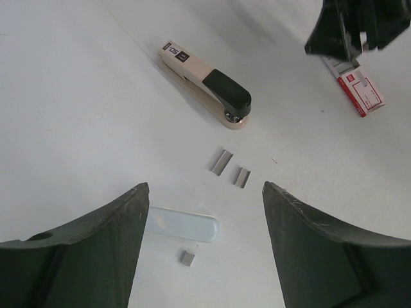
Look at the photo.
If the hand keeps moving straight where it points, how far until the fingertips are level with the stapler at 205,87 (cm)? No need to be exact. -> 18 centimeters or so.
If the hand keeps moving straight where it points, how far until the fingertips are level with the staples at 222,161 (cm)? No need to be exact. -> 13 centimeters or so.
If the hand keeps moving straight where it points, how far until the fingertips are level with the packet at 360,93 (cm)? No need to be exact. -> 22 centimeters or so.
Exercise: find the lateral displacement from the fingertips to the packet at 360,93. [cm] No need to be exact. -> Probably 23 centimeters right.
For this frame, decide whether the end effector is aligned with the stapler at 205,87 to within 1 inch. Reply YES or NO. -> NO
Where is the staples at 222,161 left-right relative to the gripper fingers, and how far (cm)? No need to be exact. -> 2 centimeters right, approximately.
